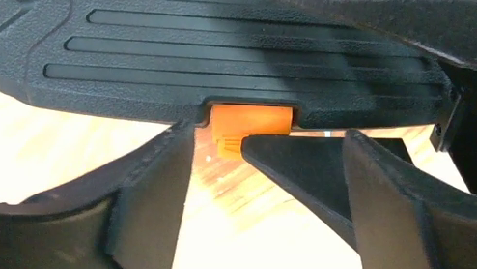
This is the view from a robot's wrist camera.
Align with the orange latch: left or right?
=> Left!
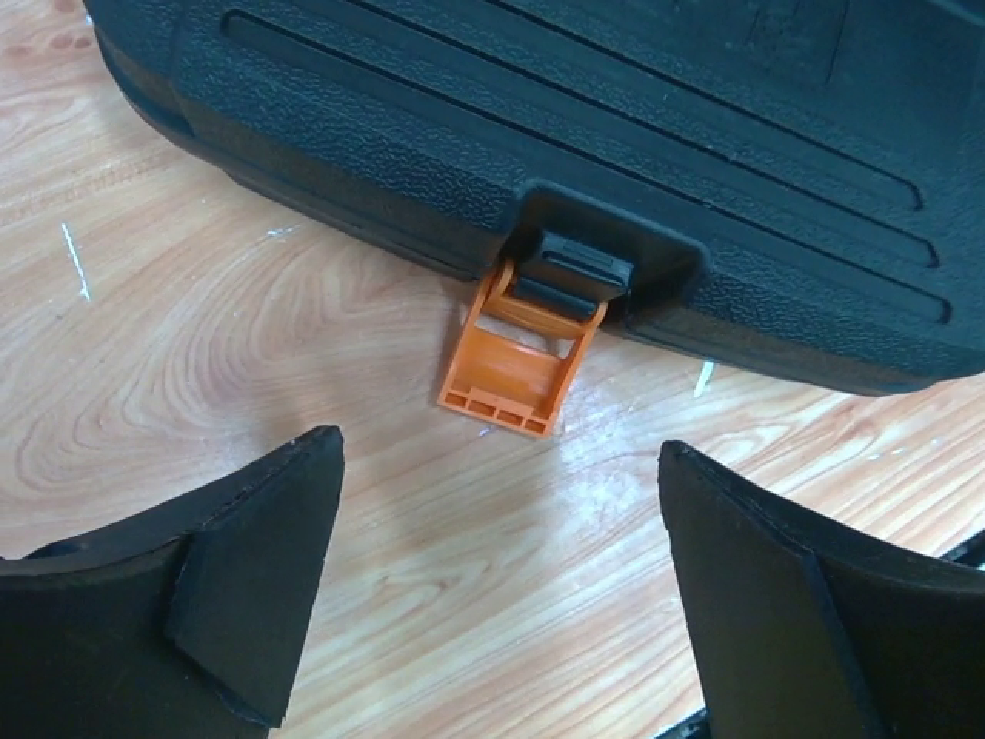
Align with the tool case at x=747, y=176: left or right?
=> Right!
